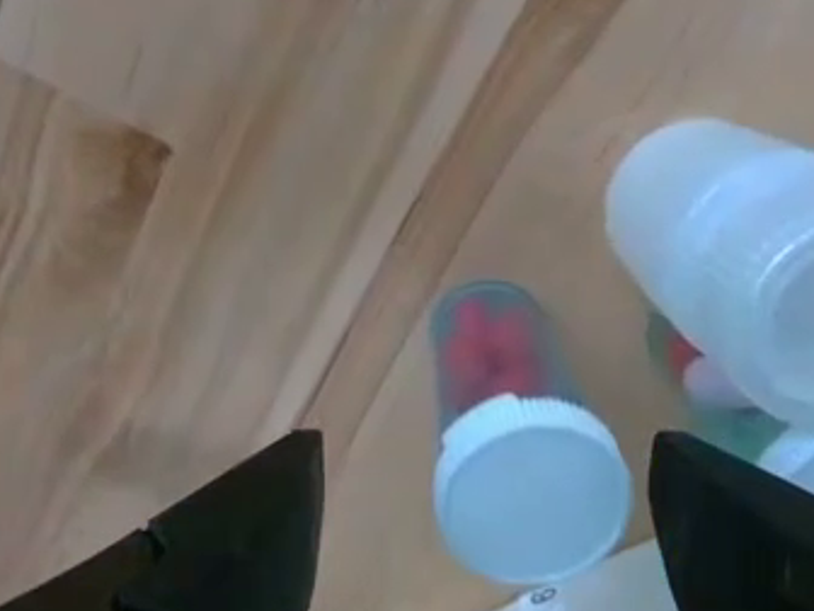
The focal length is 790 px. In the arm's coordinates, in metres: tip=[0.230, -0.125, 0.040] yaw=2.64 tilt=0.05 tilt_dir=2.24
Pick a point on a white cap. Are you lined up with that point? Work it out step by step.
White cap: pixel (529, 486)
Going straight down, the gripper lands at: (503, 466)
Offset right in the image ≈ 0.003 m
Offset up in the image ≈ -0.004 m
Image right, in the arm's axes = (cos(yaw), sin(yaw)) = (cos(2.64), sin(2.64)) = (-0.877, 0.481)
Image up, in the arm's axes = (-sin(yaw), cos(yaw)) = (-0.481, -0.877)
Move = offset right * image right + offset up * image up = 0.003 * (-0.877, 0.481) + (-0.004) * (-0.481, -0.877) = (-0.001, 0.005) m
Target = tip + move = (0.230, -0.125) + (-0.001, 0.005) = (0.229, -0.120) m
Length of the move = sqrt((-0.001)^2 + 0.005^2) = 0.005 m
Lined up (within 0.02 m)? 0.005 < 0.02, so yes
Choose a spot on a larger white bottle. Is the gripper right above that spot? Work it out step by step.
Larger white bottle: pixel (790, 267)
Going straight down, the gripper lands at: (503, 466)
Offset right in the image ≈ 0.037 m
Offset up in the image ≈ 0.028 m
Image right, in the arm's axes = (cos(yaw), sin(yaw)) = (cos(2.64), sin(2.64)) = (-0.877, 0.481)
Image up, in the arm's axes = (-sin(yaw), cos(yaw)) = (-0.481, -0.877)
Move = offset right * image right + offset up * image up = 0.037 * (-0.877, 0.481) + 0.028 * (-0.481, -0.877) = (-0.046, -0.007) m
Target = tip + move = (0.230, -0.125) + (-0.046, -0.007) = (0.184, -0.132) m
Length of the move = sqrt((-0.046)^2 + (-0.007)^2) = 0.047 m
Lined up (within 0.02 m)? 0.047 >= 0.02, so no
